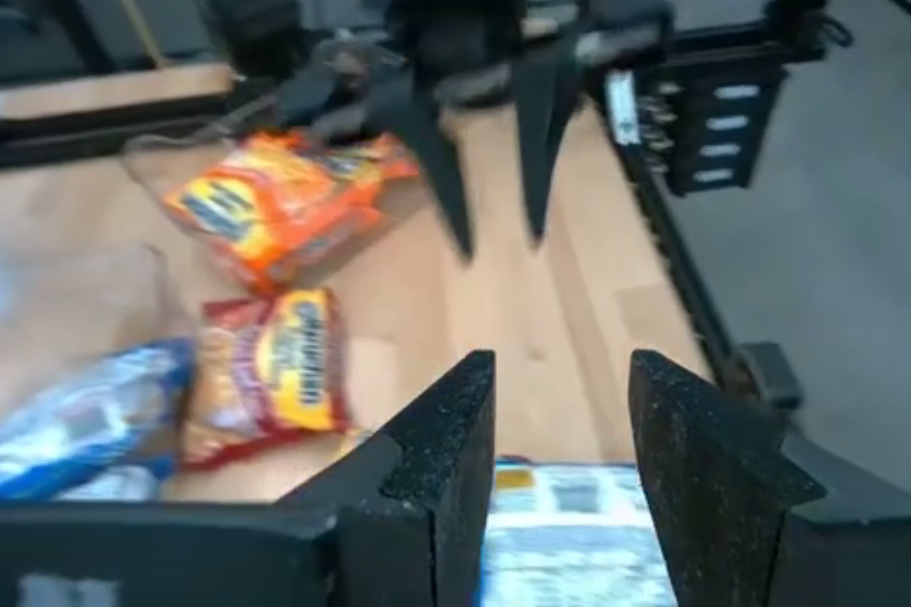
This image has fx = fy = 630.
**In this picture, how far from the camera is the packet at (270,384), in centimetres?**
Approximately 44.8 centimetres.

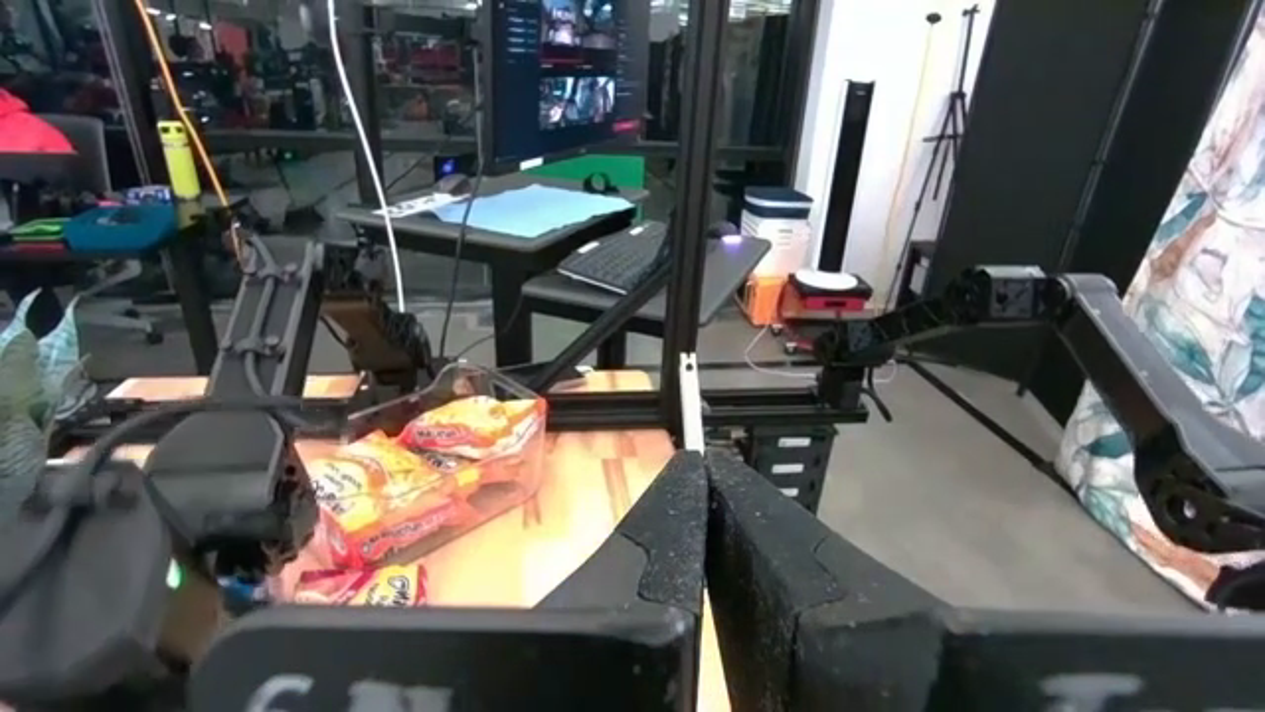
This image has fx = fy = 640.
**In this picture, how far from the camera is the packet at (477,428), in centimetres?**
Approximately 65.5 centimetres.

